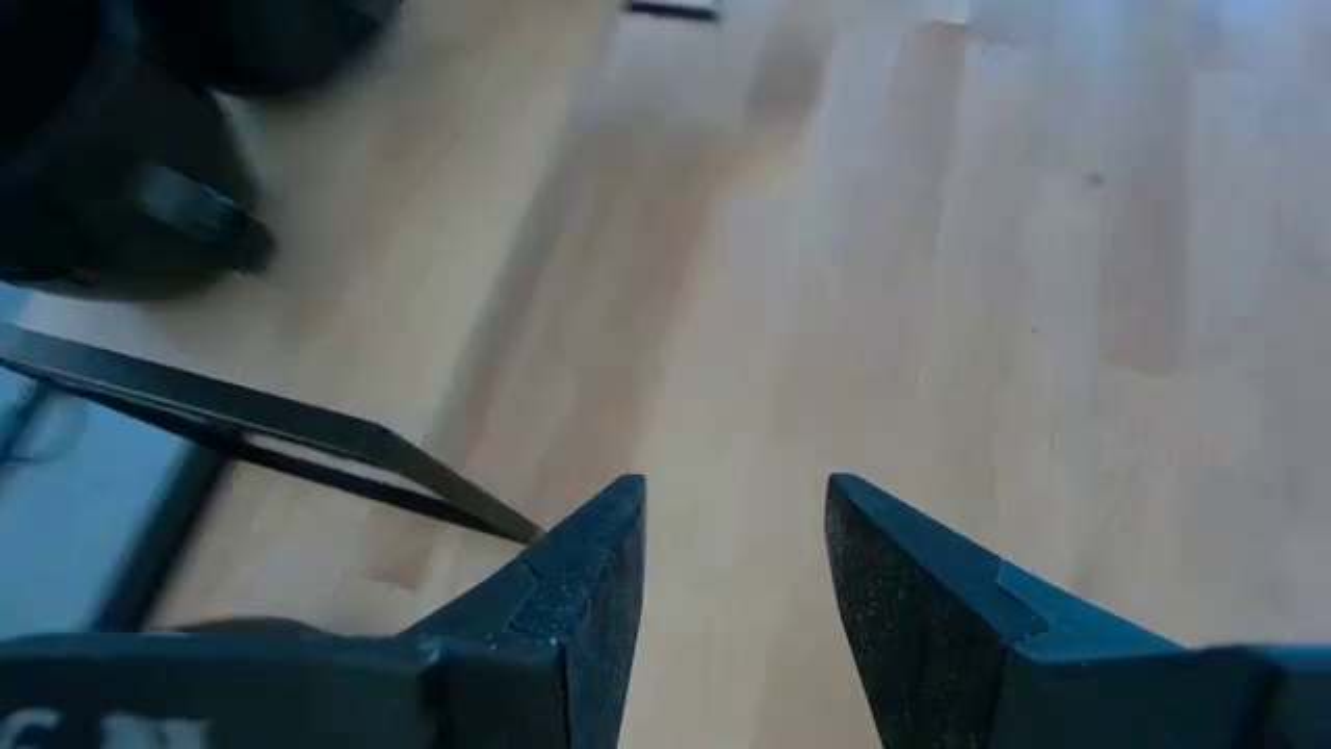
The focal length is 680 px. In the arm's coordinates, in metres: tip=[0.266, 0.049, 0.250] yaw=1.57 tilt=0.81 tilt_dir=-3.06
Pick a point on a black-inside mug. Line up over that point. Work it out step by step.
Black-inside mug: at (132, 225)
Where the gripper would land: (739, 643)
Gap right in the image ~ -0.195 m
Gap up in the image ~ 0.113 m
Image right, in the arm's axes = (cos(yaw), sin(yaw)) = (cos(1.57), sin(1.57)) = (0.001, 1.000)
Image up, in the arm's axes = (-sin(yaw), cos(yaw)) = (-1.000, 0.001)
Move = gap right * image right + gap up * image up = -0.195 * (0.001, 1.000) + 0.113 * (-1.000, 0.001) = (-0.113, -0.195) m
New position = tip + move = (0.266, 0.049) + (-0.113, -0.195) = (0.153, -0.146) m
Distance to move = sqrt((-0.113)**2 + (-0.195)**2) = 0.225 m
Already lined up (within 0.02 m)? 0.225 >= 0.02, so no
